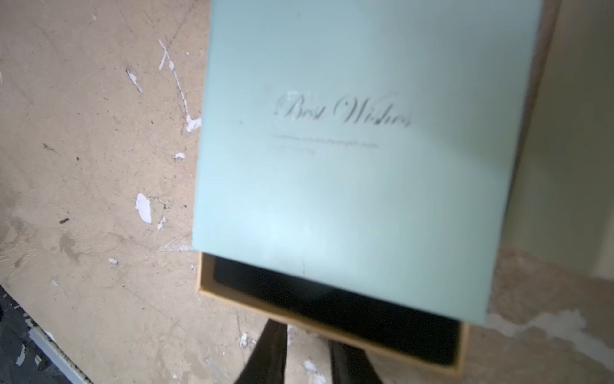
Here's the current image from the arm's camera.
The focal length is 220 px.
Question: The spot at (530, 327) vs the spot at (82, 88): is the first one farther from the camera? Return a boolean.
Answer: false

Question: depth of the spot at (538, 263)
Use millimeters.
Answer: Close to 81 millimeters.

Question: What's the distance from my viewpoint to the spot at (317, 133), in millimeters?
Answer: Approximately 65 millimeters.

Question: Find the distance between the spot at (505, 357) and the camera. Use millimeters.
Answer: Somewhere near 85 millimeters.

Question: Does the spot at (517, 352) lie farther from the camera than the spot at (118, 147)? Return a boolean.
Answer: false

